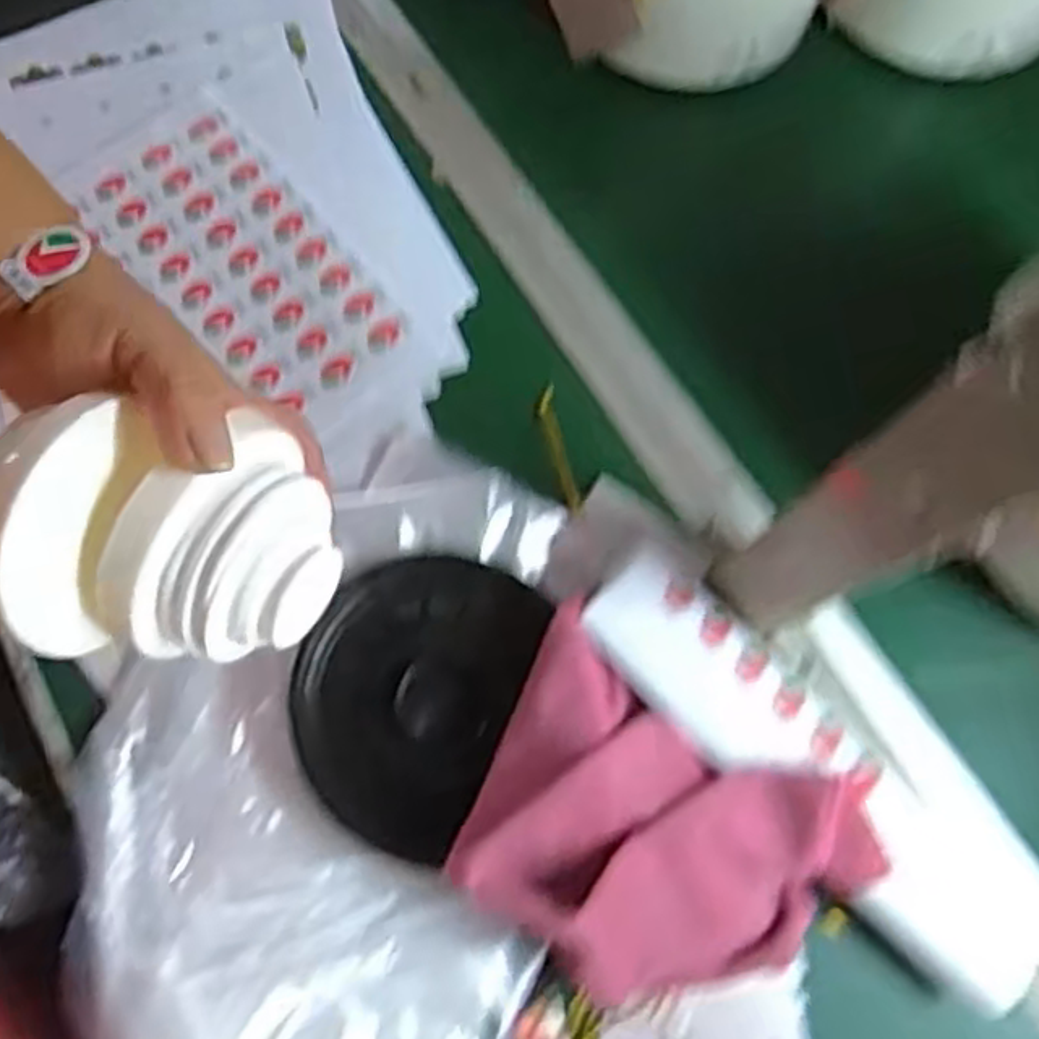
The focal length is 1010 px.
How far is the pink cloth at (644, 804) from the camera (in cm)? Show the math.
Opposite edges: (536, 657), (883, 876)
Real size: about 17.7 cm
Size in the image = sqrt((883 - 536)^2 + (876 - 657)^2) = 410 px
Depth = focal length * real size / size in the image = 1010 * 17.7 / 410 = 43.6 cm
